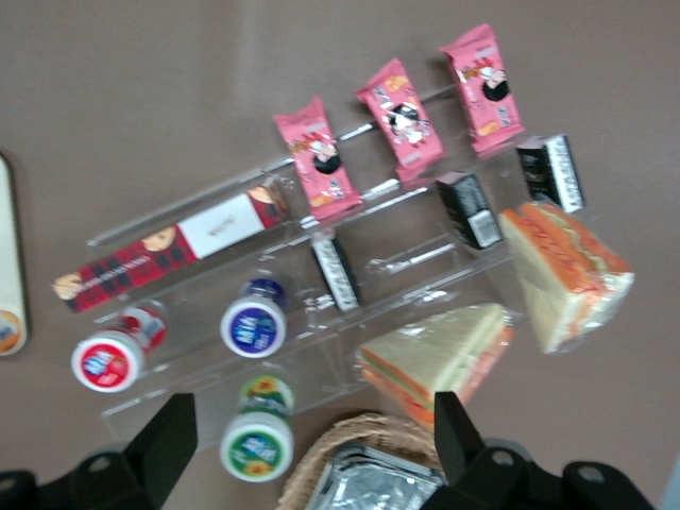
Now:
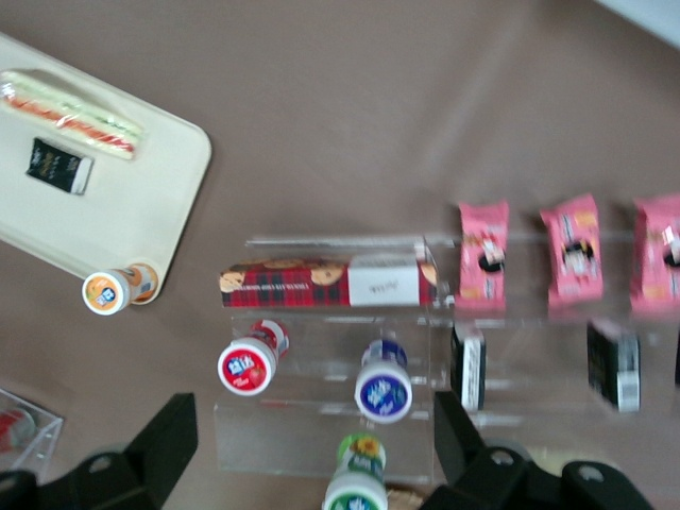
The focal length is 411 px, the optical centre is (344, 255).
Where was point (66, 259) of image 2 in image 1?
out of view
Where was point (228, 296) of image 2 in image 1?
[74, 302]
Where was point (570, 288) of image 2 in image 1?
[412, 158]
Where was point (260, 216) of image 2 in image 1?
[94, 211]
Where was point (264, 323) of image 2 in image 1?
[124, 313]
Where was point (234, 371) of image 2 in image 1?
[95, 371]
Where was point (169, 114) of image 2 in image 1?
out of view
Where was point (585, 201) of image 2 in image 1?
[392, 66]
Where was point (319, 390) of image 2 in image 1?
[229, 358]
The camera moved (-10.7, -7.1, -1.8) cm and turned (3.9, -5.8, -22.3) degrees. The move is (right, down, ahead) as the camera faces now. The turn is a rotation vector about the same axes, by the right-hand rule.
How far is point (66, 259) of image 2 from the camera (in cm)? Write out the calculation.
Same point in image 1: out of view, so can't triangulate
Depth by eye ≈ 59.4 cm
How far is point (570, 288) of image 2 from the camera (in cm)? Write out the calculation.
Same point in image 1: (412, 158)
Lens distortion: small
With the camera's turn undone = (412, 158) rotated by (-3.9, 5.8, 22.3) degrees = (481, 226)
Shift in x = 481 - 570 = -89 px
Pixels from centre = 481 - 344 = 137 px
Depth = (focal length * move right - pixels from centre * move ahead) / shift = (411 * (-10.7) - 137 * (-1.8)) / (-89) = (-4397.7 - (-246.6)) / (-89) = -4151.1 / (-89) = 46.6 cm
